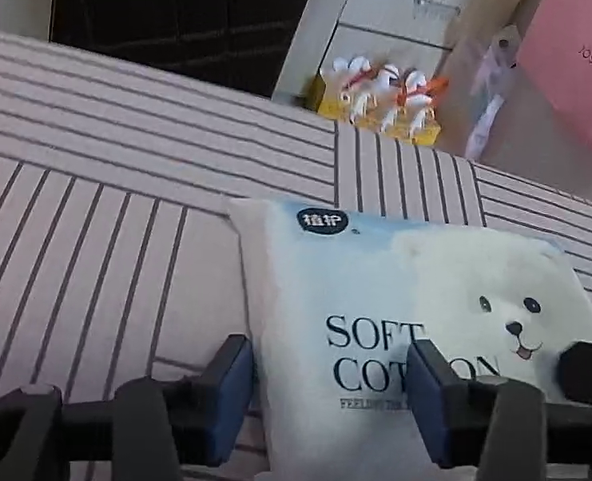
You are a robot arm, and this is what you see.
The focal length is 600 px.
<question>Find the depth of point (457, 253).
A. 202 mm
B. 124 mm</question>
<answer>A.</answer>
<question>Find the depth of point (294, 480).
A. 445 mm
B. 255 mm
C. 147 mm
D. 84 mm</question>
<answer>C.</answer>
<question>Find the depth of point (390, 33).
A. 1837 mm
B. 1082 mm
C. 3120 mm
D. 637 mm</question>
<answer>B.</answer>
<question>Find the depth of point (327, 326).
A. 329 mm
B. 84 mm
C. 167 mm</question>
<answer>C.</answer>
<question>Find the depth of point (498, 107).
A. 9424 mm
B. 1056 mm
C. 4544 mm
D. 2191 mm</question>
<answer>B.</answer>
